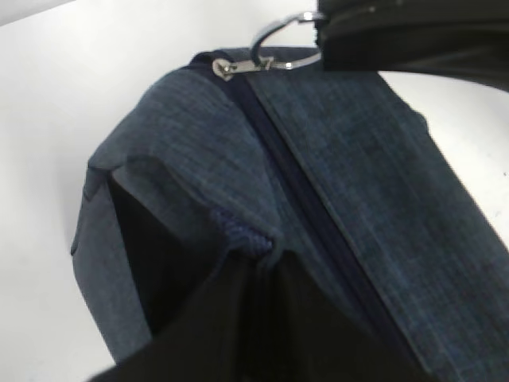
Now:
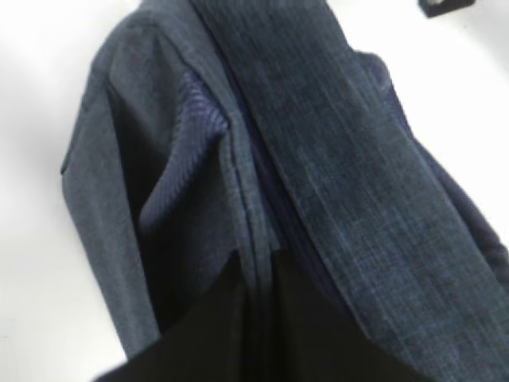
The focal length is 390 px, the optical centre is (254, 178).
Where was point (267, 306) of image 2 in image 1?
on the gripper
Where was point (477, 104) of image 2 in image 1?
out of view
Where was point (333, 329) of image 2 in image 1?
on the gripper
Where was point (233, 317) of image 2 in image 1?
on the gripper
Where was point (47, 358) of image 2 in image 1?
out of view
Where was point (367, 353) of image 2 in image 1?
on the gripper
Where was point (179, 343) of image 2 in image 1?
on the gripper
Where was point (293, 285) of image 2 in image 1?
on the gripper
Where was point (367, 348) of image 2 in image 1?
on the gripper
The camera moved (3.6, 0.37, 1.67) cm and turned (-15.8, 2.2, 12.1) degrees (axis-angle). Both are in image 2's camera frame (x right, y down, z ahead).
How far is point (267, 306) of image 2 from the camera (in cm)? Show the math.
Same point in image 1: it moves with the camera, so can't triangulate
Depth by eye ≈ 9.9 cm
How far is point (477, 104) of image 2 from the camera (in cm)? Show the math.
Same point in image 1: out of view, so can't triangulate
Depth by eye ≈ 30.9 cm
